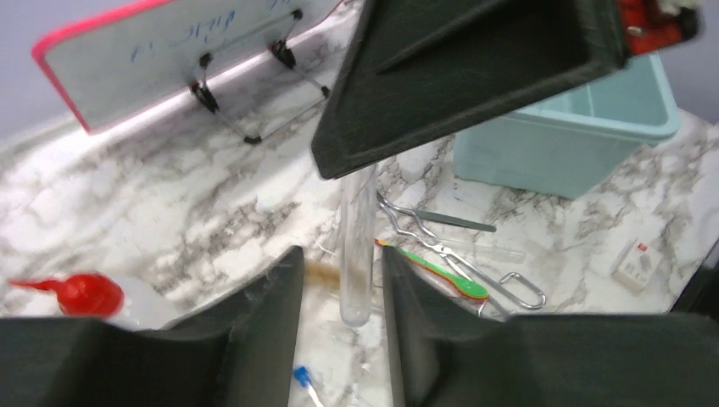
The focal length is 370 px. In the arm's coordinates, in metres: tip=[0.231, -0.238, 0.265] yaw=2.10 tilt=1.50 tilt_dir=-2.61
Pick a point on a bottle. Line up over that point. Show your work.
Bottle: at (120, 300)
Where the gripper would land: (352, 380)
Gap right in the image ~ -0.174 m
Gap up in the image ~ 0.033 m
Image right, in the arm's axes = (cos(yaw), sin(yaw)) = (cos(2.10), sin(2.10)) = (-0.505, 0.863)
Image up, in the arm's axes = (-sin(yaw), cos(yaw)) = (-0.863, -0.505)
Move = gap right * image right + gap up * image up = -0.174 * (-0.505, 0.863) + 0.033 * (-0.863, -0.505) = (0.059, -0.167) m
Target = tip + move = (0.231, -0.238) + (0.059, -0.167) = (0.290, -0.405) m
Length of the move = sqrt(0.059**2 + (-0.167)**2) = 0.177 m
Lined up already (within 0.02 m)? 0.177 >= 0.02, so no
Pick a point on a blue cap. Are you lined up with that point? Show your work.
Blue cap: at (300, 375)
Where the gripper would land: (352, 380)
Gap right in the image ~ -0.049 m
Gap up in the image ~ 0.002 m
Image right, in the arm's axes = (cos(yaw), sin(yaw)) = (cos(2.10), sin(2.10)) = (-0.505, 0.863)
Image up, in the arm's axes = (-sin(yaw), cos(yaw)) = (-0.863, -0.505)
Move = gap right * image right + gap up * image up = -0.049 * (-0.505, 0.863) + 0.002 * (-0.863, -0.505) = (0.023, -0.043) m
Target = tip + move = (0.231, -0.238) + (0.023, -0.043) = (0.254, -0.281) m
Length of the move = sqrt(0.023**2 + (-0.043)**2) = 0.049 m
Lined up (within 0.02 m)? 0.049 >= 0.02, so no
